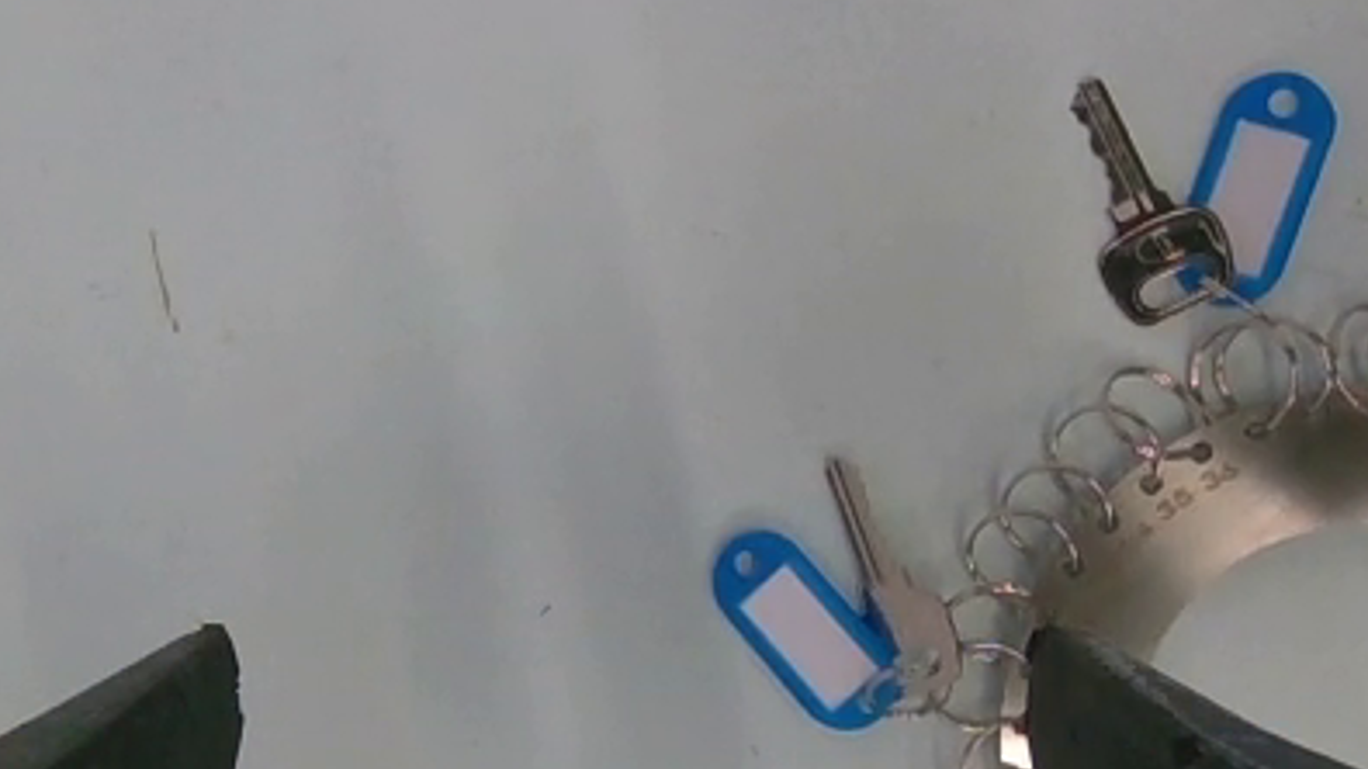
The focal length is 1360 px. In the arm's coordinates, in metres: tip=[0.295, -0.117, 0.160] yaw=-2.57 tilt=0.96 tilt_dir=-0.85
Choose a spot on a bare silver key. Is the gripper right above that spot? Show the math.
Bare silver key: at (1165, 240)
Where the gripper would land: (777, 632)
Offset right in the picture ≈ 0.080 m
Offset up in the picture ≈ 0.080 m
Picture right, in the arm's axes = (cos(yaw), sin(yaw)) = (cos(-2.57), sin(-2.57)) = (-0.841, -0.541)
Picture up, in the arm's axes = (-sin(yaw), cos(yaw)) = (0.541, -0.841)
Move = offset right × picture right + offset up × picture up = 0.080 × (-0.841, -0.541) + 0.080 × (0.541, -0.841) = (-0.024, -0.111) m
Target = tip + move = (0.295, -0.117) + (-0.024, -0.111) = (0.271, -0.228) m
Length of the move = √((-0.024)² + (-0.111)²) = 0.114 m
Lined up (within 0.02 m)? 0.114 ≥ 0.02, so no
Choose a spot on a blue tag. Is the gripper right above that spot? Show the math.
Blue tag: at (825, 652)
Where the gripper would land: (777, 632)
Offset right in the picture ≈ 0.010 m
Offset up in the picture ≈ -0.004 m
Picture right, in the arm's axes = (cos(yaw), sin(yaw)) = (cos(-2.57), sin(-2.57)) = (-0.841, -0.541)
Picture up, in the arm's axes = (-sin(yaw), cos(yaw)) = (0.541, -0.841)
Move = offset right × picture right + offset up × picture up = 0.010 × (-0.841, -0.541) + (-0.004) × (0.541, -0.841) = (-0.011, -0.002) m
Target = tip + move = (0.295, -0.117) + (-0.011, -0.002) = (0.284, -0.119) m
Length of the move = √((-0.011)² + (-0.002)²) = 0.011 m
Lined up (within 0.02 m)? 0.011 < 0.02, so yes
